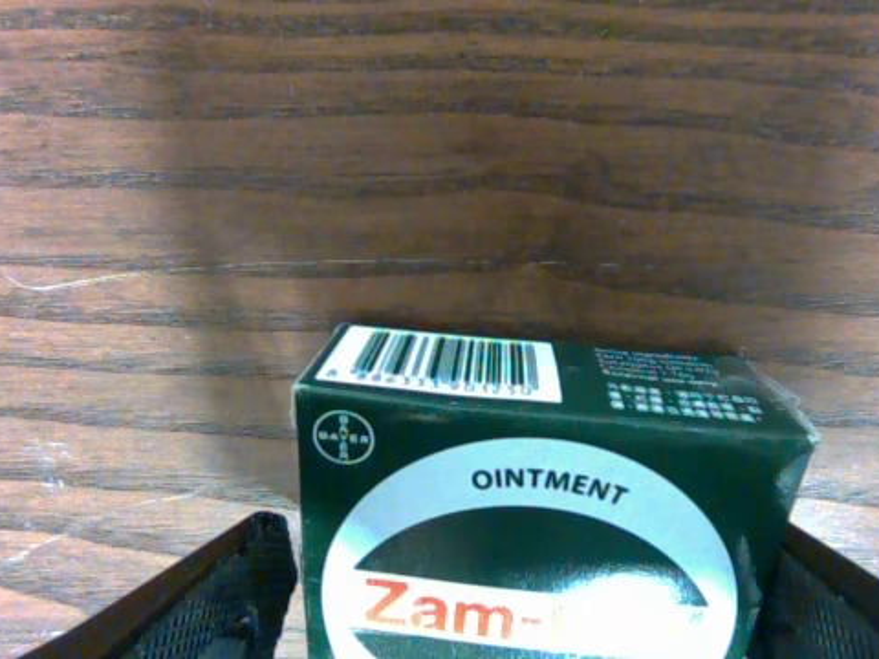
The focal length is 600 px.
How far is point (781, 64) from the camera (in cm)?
7.9
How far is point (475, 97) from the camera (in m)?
0.082
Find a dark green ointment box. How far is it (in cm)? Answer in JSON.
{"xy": [552, 482], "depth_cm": 6.8}
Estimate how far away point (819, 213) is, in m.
0.085
